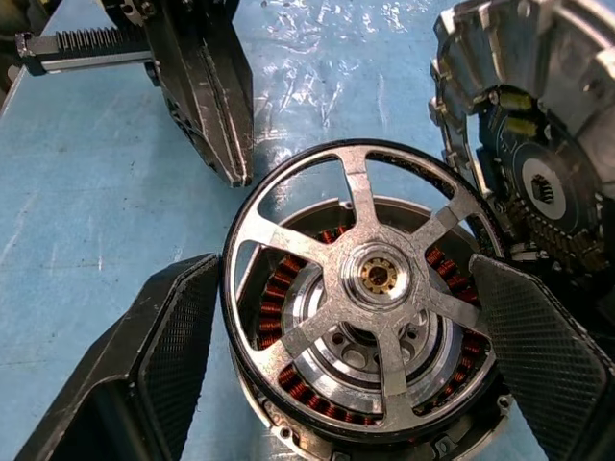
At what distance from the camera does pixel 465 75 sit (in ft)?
0.320

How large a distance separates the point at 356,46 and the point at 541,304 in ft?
0.762

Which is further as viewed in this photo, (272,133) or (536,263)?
(272,133)

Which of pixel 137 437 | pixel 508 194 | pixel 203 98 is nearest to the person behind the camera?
pixel 137 437

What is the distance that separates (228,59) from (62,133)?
0.433 feet

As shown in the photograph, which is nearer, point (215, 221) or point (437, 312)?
point (437, 312)

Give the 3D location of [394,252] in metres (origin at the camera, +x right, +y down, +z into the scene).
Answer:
(0.025, 0.006, 0.102)

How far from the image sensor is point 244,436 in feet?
0.431

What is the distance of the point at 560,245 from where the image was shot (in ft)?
0.306

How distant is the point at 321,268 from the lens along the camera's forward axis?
0.104m

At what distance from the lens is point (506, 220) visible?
0.110m

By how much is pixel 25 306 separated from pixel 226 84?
0.126m

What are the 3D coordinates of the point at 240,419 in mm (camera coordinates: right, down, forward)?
(-22, 67, 135)

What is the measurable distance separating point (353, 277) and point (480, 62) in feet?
0.204

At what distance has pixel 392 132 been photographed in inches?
8.34

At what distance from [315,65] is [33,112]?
177mm

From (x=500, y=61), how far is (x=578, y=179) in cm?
3.0

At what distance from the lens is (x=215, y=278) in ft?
0.300

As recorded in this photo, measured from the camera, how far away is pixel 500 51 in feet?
0.267

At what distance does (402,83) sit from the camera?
236mm

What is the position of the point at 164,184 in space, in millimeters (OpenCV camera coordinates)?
(-70, -24, 193)

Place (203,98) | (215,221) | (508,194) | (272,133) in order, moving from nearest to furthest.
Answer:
(508,194)
(203,98)
(215,221)
(272,133)
